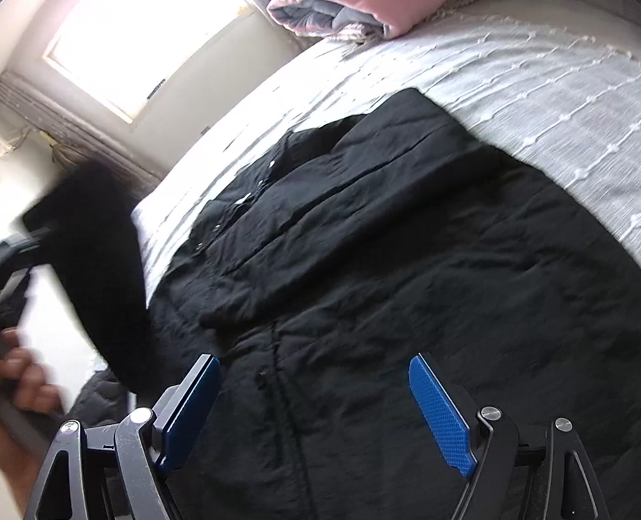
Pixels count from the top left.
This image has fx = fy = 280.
Input: Please compare pixel 139,140 and pixel 491,268 and say which is nearer to the camera.
A. pixel 491,268
B. pixel 139,140
Output: A
Input: Which is closer to where the photo was taken from, pixel 440,213 or pixel 332,446?
A. pixel 440,213
B. pixel 332,446
Output: B
Input: From the camera, how far is pixel 491,74?
A. 45.8 cm
B. 25.7 cm
Output: B
Input: Checking: how far is pixel 224,298 from my camera right now?
A. 118.7 cm
B. 58.5 cm
C. 28.8 cm
Output: C
